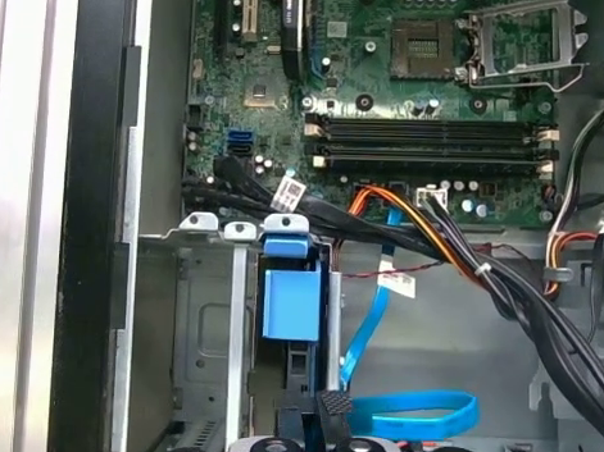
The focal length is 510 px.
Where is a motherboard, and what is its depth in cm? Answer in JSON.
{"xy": [377, 42], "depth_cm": 34.4}
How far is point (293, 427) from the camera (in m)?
0.135
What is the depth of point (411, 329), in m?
0.345
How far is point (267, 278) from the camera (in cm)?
19.5
